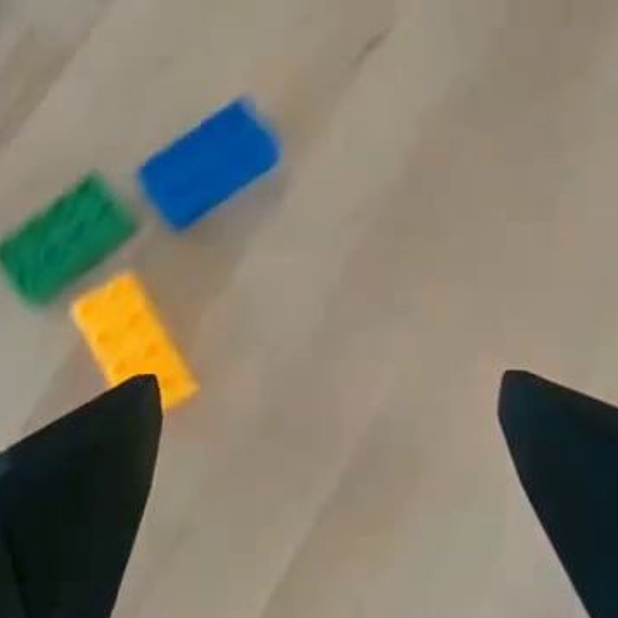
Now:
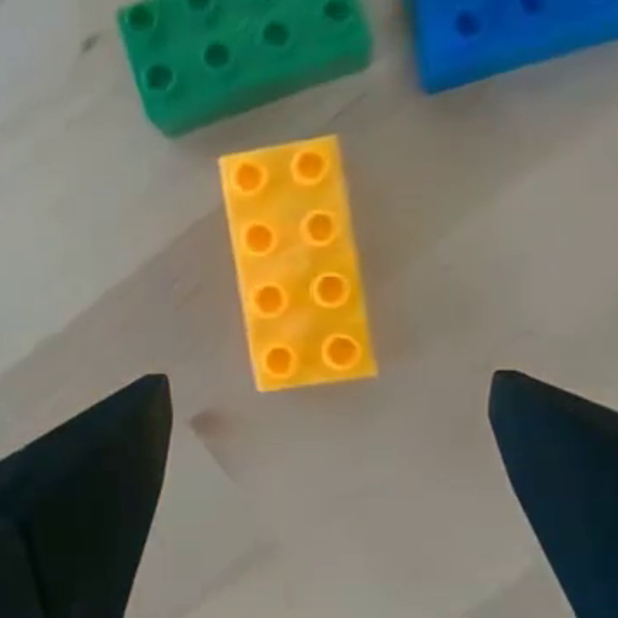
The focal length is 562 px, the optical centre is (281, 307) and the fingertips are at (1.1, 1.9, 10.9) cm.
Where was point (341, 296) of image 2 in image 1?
[161, 352]
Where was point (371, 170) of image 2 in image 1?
[158, 282]
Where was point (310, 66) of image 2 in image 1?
[104, 241]
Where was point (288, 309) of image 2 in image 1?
[133, 369]
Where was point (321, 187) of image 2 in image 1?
[129, 299]
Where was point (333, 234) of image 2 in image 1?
[144, 321]
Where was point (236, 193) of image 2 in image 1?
[84, 320]
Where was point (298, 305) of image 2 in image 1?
[138, 365]
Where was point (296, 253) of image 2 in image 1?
[127, 338]
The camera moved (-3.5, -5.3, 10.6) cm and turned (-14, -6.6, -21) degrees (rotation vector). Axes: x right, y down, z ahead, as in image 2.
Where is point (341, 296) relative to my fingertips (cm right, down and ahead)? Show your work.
In image 1: (161, 352)
Lens distortion: small
Corrected for the turn = (161, 352) rotated by (14, 6.6, 21) degrees = (242, 182)
Parallax in y = 182 − 296 = -114 px
Pixels from centre = 182 − 307 = -125 px
Depth = (focal length × move down − pixels from centre × move ahead) ÷ parallax = (562 × (-5.3) − (-125) × 10.6) ÷ (-114) = (-2978.6 − (-1325)) ÷ (-114) = -1653.6 ÷ (-114) = 14.5 cm
Right of the camera = (x − centre x) × depth ÷ focal length = (341 − 281) × 14.5 ÷ 562 = 1.5 cm
Down from the camera = (y − centre y) × depth ÷ focal length = (296 − 307) × 14.5 ÷ 562 = -0.3 cm
Offset = (right, down, depth) − fingertips = (1.5, -0.3, 14.5) − (1.1, 1.9, 10.9) = (0.4, -2.2, 3.6) cm
If I closed now, would that point be between the fingertips? no
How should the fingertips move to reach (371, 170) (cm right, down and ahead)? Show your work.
In image 1: (158, 282)
Lens distortion: small
Corrected for the turn = (158, 282) rotated by (14, 6.6, 21) degrees = (262, 112)
Parallax in x = 262 − 371 = -109 px
Pixels from centre = 262 − 281 = -19 px
Depth = (focal length × move right − pixels from centre × move ahead) ÷ parallax = (562 × (-3.5) − (-19) × 10.6) ÷ (-109) = (-1967 − (-201.4)) ÷ (-109) = -1765.6 ÷ (-109) = 16.2 cm
Right of the camera = (x − centre x) × depth ÷ focal length = (371 − 281) × 16.2 ÷ 562 = 2.6 cm
Down from the camera = (y − centre y) × depth ÷ focal length = (170 − 307) × 16.2 ÷ 562 = -3.9 cm
Offset = (right, down, depth) − fingertips = (2.6, -3.9, 16.2) − (1.1, 1.9, 10.9) = (1.5, -5.8, 5.3) cm
If I closed now, would that point be between the fingertips? no
